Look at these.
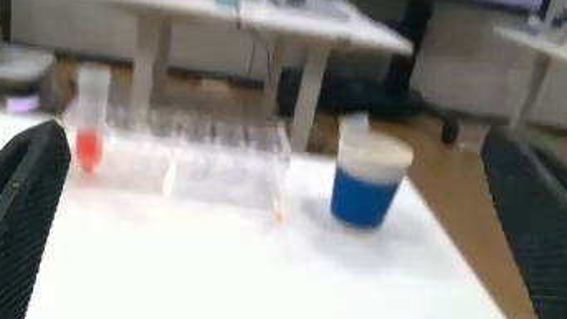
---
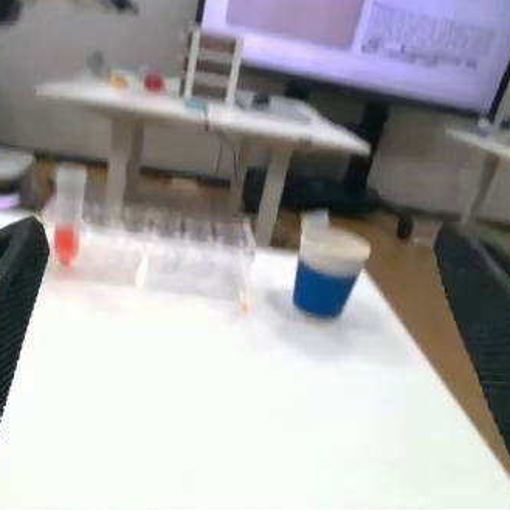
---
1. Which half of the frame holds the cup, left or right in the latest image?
right
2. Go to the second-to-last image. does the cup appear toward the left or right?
right
